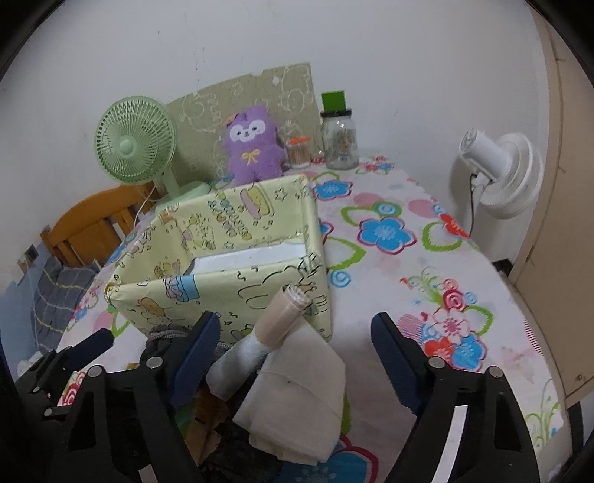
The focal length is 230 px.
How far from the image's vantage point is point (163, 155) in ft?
1.328

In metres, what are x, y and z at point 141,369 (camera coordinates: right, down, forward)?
(-0.056, 0.042, 0.062)

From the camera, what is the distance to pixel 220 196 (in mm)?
256

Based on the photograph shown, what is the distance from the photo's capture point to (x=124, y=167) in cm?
37.3

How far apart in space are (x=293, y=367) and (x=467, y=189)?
883 millimetres

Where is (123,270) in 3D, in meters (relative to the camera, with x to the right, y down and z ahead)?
(-0.169, 0.015, 0.179)

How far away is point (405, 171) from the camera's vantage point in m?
0.623

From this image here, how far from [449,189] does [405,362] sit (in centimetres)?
81.5

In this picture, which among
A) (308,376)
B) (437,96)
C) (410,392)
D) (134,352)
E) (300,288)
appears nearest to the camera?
(410,392)

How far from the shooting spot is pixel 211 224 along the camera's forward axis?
0.275 meters

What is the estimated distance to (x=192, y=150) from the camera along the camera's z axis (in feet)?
1.895

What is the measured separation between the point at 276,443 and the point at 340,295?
16.1 centimetres

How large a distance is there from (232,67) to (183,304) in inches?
23.73

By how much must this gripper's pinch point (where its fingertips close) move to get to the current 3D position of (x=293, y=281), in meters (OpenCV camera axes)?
(-0.002, -0.020, 0.008)

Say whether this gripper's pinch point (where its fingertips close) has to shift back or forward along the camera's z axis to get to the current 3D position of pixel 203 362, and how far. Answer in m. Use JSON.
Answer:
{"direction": "back", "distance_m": 0.042}

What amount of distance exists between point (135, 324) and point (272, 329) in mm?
152

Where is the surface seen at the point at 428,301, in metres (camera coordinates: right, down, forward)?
(0.133, 0.046, 0.197)

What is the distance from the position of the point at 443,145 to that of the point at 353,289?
0.651 m

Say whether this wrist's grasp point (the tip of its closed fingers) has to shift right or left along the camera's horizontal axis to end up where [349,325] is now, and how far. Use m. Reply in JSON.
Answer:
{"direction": "right", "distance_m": 0.049}

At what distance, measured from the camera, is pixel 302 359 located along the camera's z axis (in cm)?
12.6

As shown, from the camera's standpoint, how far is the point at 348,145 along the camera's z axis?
1.489 ft

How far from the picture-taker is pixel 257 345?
0.401 feet

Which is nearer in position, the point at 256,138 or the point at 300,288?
the point at 300,288

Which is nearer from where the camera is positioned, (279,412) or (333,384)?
(279,412)

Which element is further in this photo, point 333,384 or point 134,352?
point 134,352

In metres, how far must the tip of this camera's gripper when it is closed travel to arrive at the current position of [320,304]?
0.030

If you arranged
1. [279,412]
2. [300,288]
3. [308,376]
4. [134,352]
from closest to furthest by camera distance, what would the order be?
[279,412]
[308,376]
[300,288]
[134,352]
